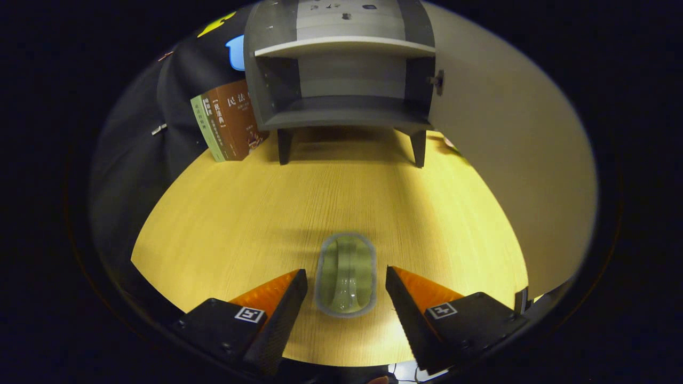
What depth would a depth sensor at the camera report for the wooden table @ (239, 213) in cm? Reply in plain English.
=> The depth is 29.6 centimetres.
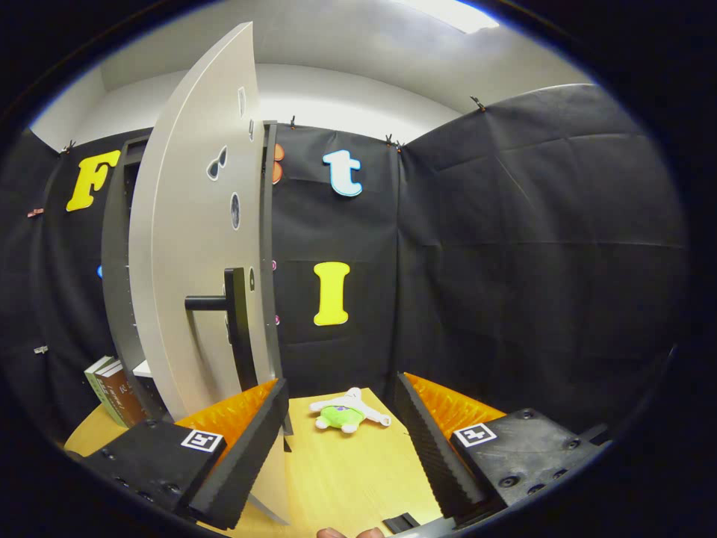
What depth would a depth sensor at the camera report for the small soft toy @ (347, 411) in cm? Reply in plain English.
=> The depth is 62.3 centimetres.
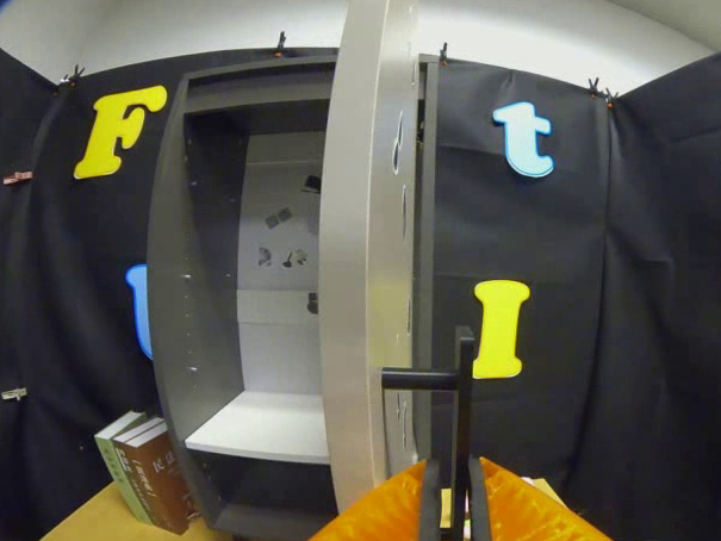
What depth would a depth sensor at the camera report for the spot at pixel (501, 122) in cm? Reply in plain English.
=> The depth is 103.5 centimetres.
